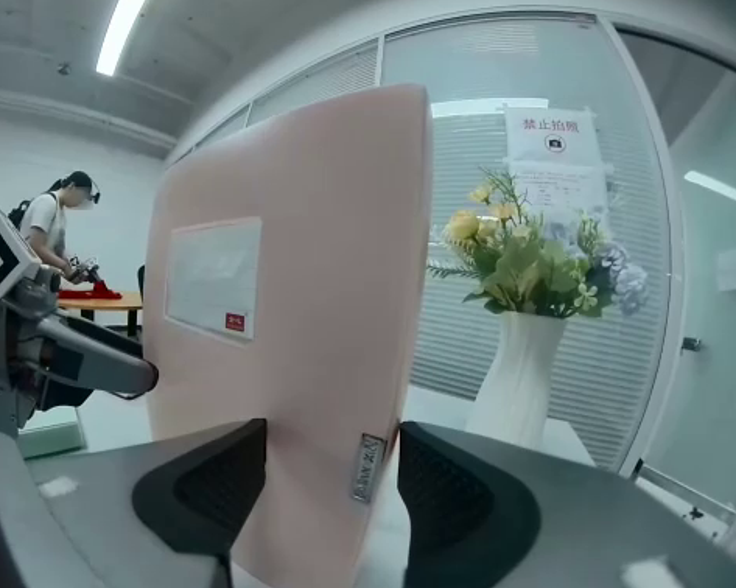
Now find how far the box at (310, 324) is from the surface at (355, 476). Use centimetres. 6.3 cm
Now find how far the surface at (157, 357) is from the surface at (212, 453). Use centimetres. 10.9 cm
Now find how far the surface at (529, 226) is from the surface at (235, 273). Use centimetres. 24.0 cm
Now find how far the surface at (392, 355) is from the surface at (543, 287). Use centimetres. 20.8 cm
